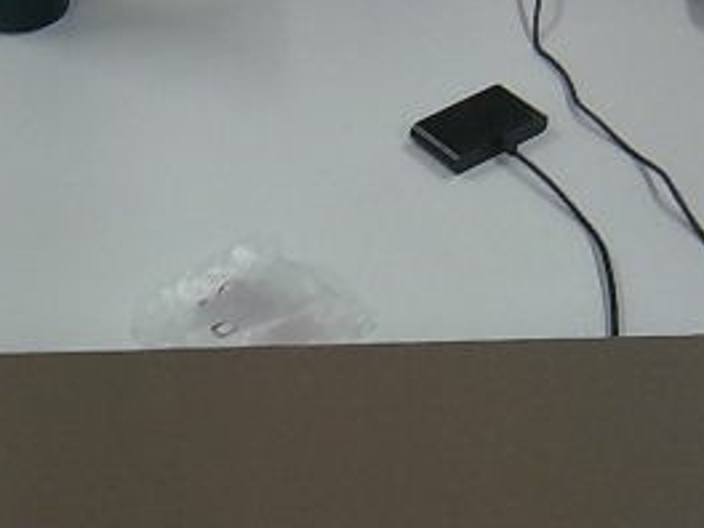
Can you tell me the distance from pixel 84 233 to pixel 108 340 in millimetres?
106

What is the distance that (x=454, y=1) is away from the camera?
845 mm

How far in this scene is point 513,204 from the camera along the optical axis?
688 mm

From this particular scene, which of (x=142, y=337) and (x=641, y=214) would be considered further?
(x=641, y=214)

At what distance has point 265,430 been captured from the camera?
19.30 inches

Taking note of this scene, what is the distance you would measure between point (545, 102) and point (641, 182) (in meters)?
0.095

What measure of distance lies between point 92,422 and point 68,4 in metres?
0.439

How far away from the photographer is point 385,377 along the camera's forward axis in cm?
50.9

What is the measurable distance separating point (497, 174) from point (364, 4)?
200 mm

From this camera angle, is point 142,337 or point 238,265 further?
point 238,265

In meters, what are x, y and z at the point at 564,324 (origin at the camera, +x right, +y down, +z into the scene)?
(0.102, 0.029, 0.603)

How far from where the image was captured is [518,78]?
77.8 cm

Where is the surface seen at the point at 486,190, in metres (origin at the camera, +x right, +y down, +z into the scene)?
(0.074, -0.040, 0.698)

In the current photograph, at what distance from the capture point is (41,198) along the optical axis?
0.719 meters

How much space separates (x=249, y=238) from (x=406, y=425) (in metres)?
0.217

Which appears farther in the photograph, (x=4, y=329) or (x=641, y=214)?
(x=641, y=214)

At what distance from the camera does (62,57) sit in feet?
2.674

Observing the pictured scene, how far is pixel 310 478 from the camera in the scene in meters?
0.469

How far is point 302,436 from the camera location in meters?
0.486

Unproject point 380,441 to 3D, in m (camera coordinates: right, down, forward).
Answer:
(0.011, 0.069, 0.482)

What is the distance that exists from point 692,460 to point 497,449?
72 millimetres
